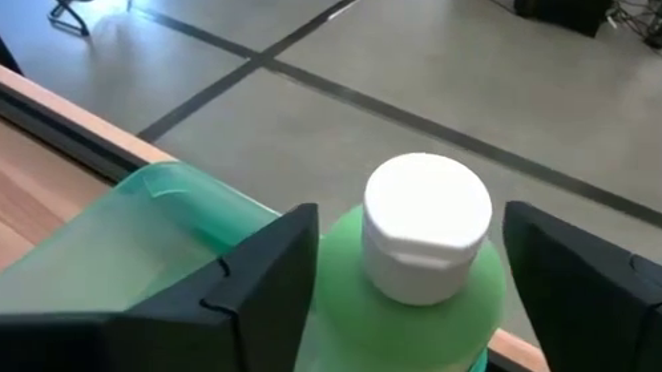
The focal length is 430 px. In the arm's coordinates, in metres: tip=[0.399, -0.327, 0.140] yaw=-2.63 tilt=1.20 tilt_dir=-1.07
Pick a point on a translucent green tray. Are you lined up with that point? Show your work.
Translucent green tray: at (157, 246)
Going straight down, the gripper lands at: (422, 222)
Gap right in the picture ≈ -0.133 m
Gap up in the picture ≈ 0.074 m (measured in the arm's xy plane; from this camera angle, the point appears below the landing spot)
Picture right, in the arm's axes = (cos(yaw), sin(yaw)) = (cos(-2.63), sin(-2.63)) = (-0.872, -0.490)
Picture up, in the arm's axes = (-sin(yaw), cos(yaw)) = (0.490, -0.872)
Move = gap right × picture right + gap up × picture up = -0.133 × (-0.872, -0.490) + 0.074 × (0.490, -0.872) = (0.152, 0.001) m
Goal = tip + move = (0.399, -0.327) + (0.152, 0.001) = (0.551, -0.326) m
Distance to move = √(0.152² + 0.001²) = 0.152 m
Lined up (within 0.02 m)? 0.152 ≥ 0.02, so no
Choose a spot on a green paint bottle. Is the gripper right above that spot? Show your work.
Green paint bottle: at (415, 274)
Going straight down, the gripper lands at: (422, 222)
Gap right in the picture ≈ -0.004 m
Gap up in the picture ≈ -0.020 m
Picture right, in the arm's axes = (cos(yaw), sin(yaw)) = (cos(-2.63), sin(-2.63)) = (-0.872, -0.490)
Picture up, in the arm's axes = (-sin(yaw), cos(yaw)) = (0.490, -0.872)
Move = gap right × picture right + gap up × picture up = -0.004 × (-0.872, -0.490) + (-0.020) × (0.490, -0.872) = (-0.006, 0.019) m
Goal = tip + move = (0.399, -0.327) + (-0.006, 0.019) = (0.393, -0.308) m
Distance to move = √((-0.006)² + 0.019²) = 0.01992 m
Lined up (within 0.02 m)? 0.01992 < 0.02, so yes
